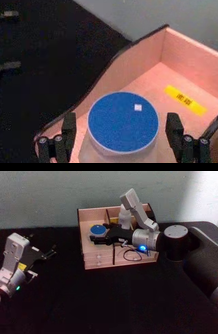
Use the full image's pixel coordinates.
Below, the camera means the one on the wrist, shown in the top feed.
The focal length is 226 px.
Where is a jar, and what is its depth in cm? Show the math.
Pixel: (122, 121)
Edge pixels: (86, 131), (157, 131)
Span in pixels = 157 - 86 = 71 px
True span: about 4.4 cm
Depth = focal length * true span / span in pixels = 226 * 4.4 / 71 = 14.0 cm
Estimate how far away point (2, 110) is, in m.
0.347
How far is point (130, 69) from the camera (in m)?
0.260
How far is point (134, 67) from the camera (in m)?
0.264
